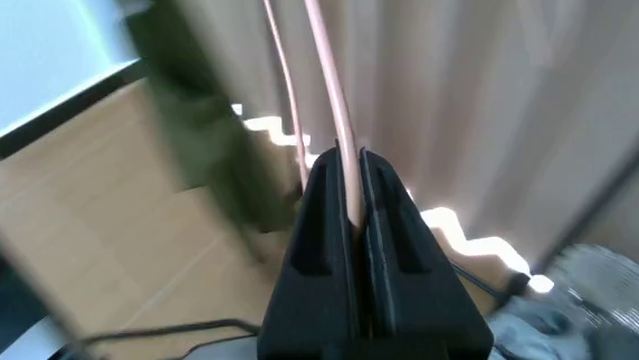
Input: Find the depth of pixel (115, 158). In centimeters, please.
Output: 152.2 cm
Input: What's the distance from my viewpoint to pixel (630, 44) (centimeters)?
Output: 58.7 cm
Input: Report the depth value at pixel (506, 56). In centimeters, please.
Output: 71.2 cm
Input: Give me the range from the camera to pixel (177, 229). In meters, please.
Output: 1.281 m
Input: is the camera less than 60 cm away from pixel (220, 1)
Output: No
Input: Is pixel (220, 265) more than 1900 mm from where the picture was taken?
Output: No
